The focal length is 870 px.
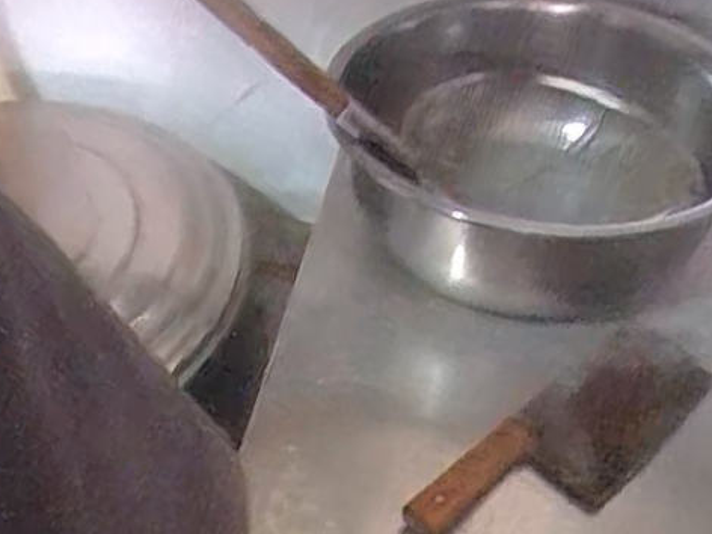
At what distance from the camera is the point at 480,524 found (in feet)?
1.970

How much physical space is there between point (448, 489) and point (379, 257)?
0.814 ft

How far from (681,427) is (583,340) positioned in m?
0.103

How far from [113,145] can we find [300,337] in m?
0.370

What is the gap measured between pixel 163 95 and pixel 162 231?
223mm

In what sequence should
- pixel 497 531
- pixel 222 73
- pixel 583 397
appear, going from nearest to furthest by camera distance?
pixel 497 531
pixel 583 397
pixel 222 73

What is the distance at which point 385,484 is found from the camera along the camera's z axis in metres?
0.627

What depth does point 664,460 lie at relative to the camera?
65.0 centimetres

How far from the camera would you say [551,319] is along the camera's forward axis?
736 mm

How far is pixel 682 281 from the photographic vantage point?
0.780 metres

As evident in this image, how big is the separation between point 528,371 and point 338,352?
15.8 centimetres

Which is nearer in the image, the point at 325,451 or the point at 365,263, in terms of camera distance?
the point at 325,451

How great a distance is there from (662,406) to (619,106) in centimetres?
32.0

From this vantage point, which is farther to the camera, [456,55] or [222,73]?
[222,73]

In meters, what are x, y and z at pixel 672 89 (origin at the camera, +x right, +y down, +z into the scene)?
(0.312, -0.174, 0.874)

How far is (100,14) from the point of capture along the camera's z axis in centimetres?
101.9

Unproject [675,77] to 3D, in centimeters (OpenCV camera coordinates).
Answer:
(31.6, -18.6, 88.0)

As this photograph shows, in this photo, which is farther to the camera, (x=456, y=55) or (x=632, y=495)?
(x=456, y=55)

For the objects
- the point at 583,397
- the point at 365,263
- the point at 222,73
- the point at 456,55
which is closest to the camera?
the point at 583,397

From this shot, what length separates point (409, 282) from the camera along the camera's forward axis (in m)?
0.768

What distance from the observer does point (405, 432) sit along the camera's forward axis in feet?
2.181

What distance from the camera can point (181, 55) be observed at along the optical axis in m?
1.022

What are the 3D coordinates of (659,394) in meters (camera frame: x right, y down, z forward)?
(0.244, 0.103, 0.694)
